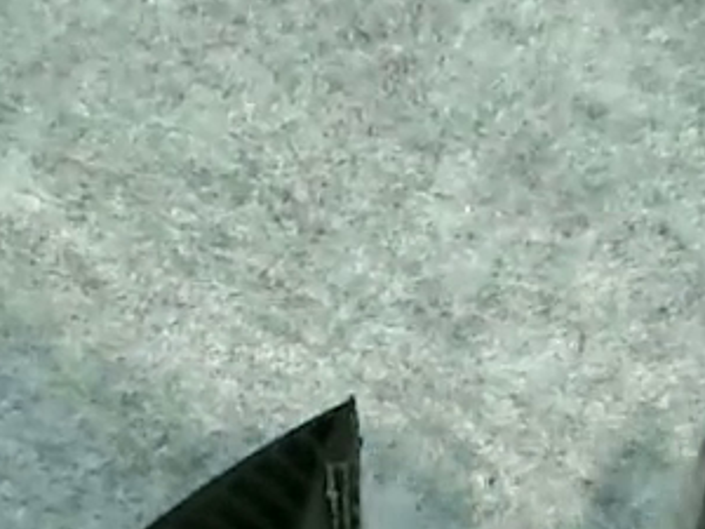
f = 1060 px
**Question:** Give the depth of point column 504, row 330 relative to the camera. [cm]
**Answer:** Around 14.7 cm

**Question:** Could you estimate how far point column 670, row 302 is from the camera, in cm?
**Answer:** Around 14.6 cm

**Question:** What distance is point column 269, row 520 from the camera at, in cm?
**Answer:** Around 11.1 cm

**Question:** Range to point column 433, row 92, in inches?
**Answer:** Around 5.5 in

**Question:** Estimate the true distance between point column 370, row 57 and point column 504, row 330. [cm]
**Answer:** Around 4.2 cm

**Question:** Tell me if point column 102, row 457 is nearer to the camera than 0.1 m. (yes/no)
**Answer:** No

